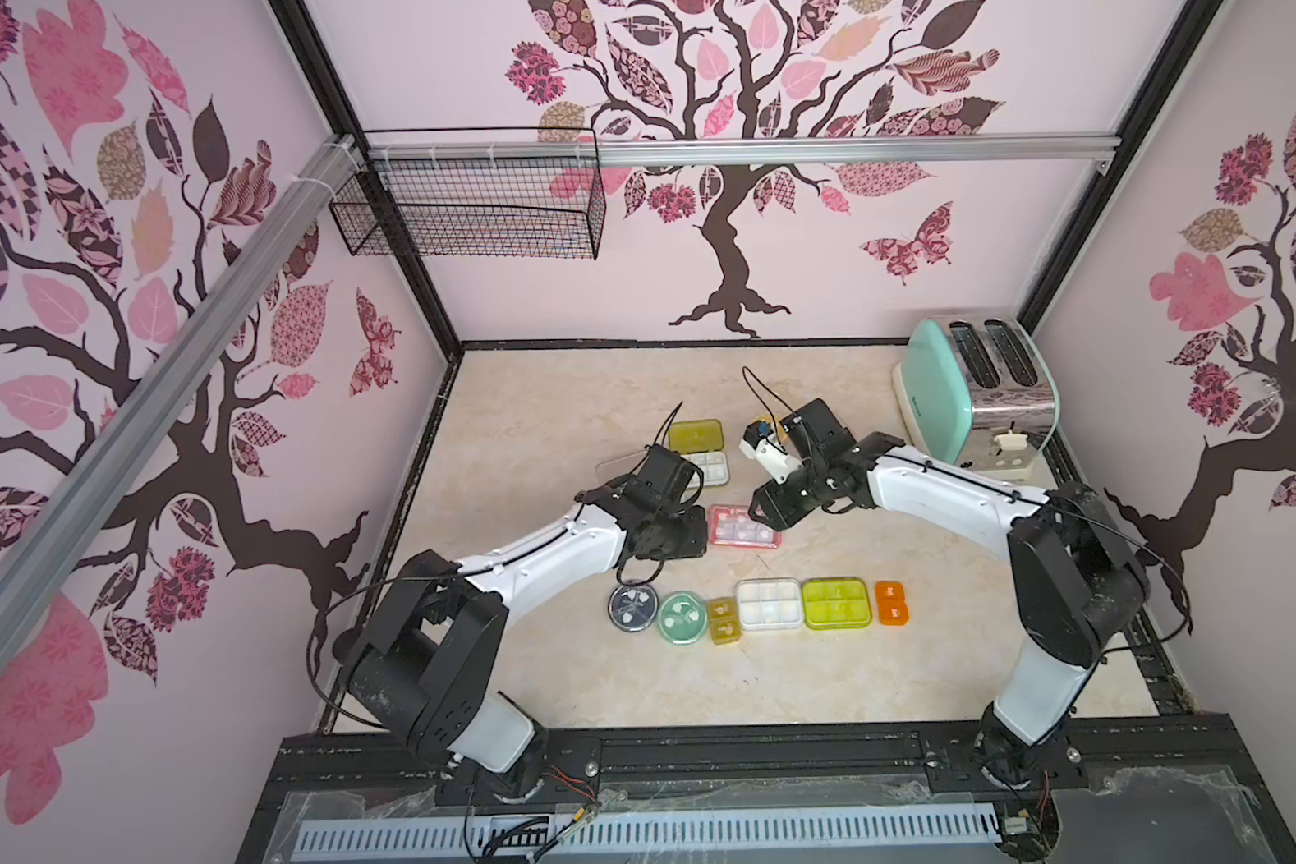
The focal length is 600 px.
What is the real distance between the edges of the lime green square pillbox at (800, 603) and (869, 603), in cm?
10.2
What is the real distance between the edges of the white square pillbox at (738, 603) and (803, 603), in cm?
9.6
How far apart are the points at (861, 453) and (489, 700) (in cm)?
44.9
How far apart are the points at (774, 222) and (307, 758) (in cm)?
105.3
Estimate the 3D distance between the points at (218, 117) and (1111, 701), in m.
1.33
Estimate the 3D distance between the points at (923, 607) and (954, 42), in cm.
81.9
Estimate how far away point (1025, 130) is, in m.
0.97
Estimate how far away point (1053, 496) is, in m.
0.51
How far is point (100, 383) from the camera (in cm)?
54.9
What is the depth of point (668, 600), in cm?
87.4
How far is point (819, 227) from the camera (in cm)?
109.2
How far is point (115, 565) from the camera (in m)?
0.56
